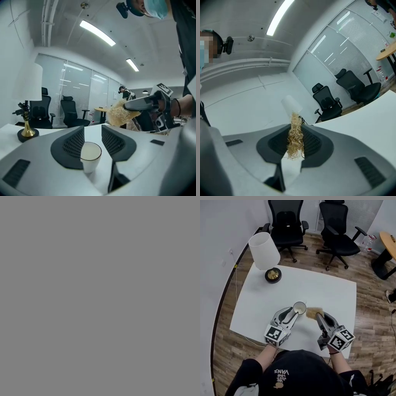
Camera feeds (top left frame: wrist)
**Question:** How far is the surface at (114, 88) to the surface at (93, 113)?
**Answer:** 1.98 m

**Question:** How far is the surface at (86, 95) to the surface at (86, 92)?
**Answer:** 0.12 m

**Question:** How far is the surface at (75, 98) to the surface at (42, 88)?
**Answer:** 1.10 m

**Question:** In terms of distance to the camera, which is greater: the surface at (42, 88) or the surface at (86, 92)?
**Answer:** The surface at (86, 92)

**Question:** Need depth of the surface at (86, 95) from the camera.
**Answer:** 2.21 m

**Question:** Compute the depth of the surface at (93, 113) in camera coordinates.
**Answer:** 2.43 m

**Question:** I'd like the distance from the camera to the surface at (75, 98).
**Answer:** 1.94 m

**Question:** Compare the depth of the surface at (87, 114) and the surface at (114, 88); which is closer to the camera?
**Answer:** The surface at (87, 114)

